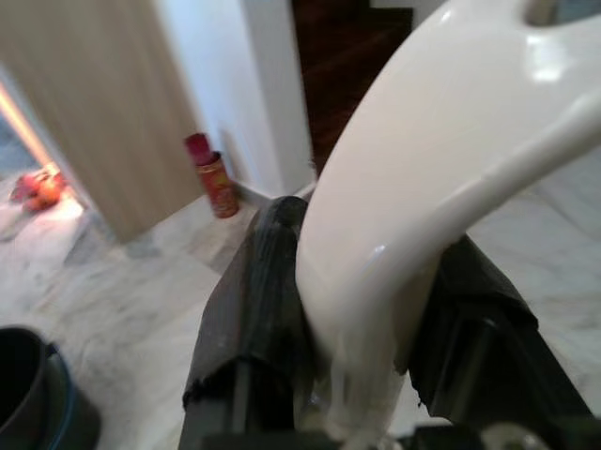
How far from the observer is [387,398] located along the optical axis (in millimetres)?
79

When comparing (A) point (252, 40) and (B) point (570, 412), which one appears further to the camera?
(A) point (252, 40)

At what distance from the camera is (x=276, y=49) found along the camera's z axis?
3.212 feet

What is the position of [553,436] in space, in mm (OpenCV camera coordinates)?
(46, 40, 70)

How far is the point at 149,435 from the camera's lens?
0.849 meters

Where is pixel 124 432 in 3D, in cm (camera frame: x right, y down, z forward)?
(-40.8, 48.5, 86.2)

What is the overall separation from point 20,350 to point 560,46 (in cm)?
105.9

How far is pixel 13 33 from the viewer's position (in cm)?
92.1

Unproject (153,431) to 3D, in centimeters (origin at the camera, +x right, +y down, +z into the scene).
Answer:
(-33.8, 47.8, 85.3)

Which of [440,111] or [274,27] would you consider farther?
[274,27]

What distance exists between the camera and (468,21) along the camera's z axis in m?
0.068

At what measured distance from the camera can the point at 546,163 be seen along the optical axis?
0.061 metres

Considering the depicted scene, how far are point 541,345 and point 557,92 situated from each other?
0.174 feet

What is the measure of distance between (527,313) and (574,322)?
3.308ft

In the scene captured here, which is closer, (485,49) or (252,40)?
(485,49)

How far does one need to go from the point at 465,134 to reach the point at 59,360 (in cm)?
96.6

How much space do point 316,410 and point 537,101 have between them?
6.5 centimetres

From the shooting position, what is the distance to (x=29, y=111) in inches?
39.88

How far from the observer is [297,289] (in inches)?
2.47

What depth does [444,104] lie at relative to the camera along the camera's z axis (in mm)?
69

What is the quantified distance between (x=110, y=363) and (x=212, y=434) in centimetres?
109.1
